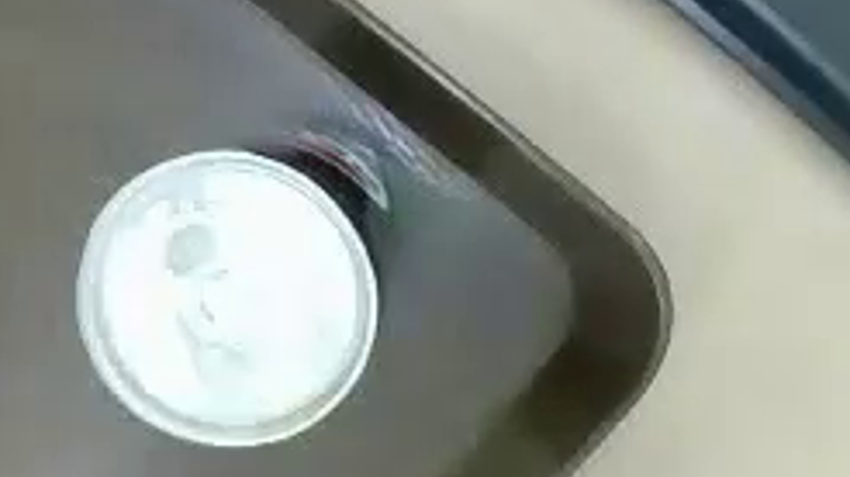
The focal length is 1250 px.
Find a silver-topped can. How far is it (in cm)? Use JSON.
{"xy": [229, 288], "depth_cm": 21.5}
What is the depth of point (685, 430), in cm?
33.0
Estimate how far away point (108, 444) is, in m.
0.352
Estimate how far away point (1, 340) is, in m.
0.352
